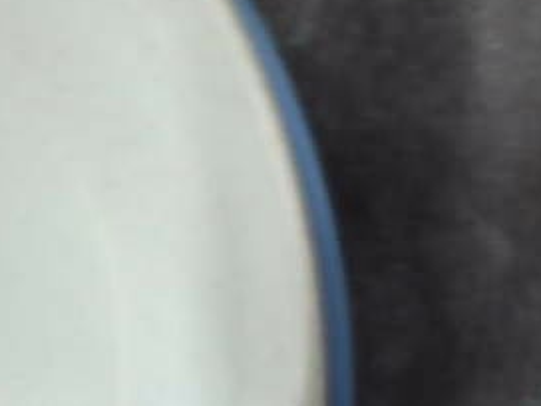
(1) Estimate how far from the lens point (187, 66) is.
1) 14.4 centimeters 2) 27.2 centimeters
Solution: 1
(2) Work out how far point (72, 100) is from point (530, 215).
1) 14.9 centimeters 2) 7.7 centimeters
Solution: 2
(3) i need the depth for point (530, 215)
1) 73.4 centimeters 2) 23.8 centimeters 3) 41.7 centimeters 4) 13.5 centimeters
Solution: 4
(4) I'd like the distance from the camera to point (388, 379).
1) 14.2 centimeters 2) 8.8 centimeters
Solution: 1
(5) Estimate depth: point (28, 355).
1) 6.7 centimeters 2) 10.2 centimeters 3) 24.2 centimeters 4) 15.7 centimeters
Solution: 4
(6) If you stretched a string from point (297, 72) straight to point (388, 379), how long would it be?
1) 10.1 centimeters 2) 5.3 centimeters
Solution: 2
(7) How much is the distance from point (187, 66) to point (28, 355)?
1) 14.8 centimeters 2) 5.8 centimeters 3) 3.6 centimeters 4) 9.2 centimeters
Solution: 2
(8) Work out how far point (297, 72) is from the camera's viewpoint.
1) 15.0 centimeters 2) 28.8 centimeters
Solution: 1
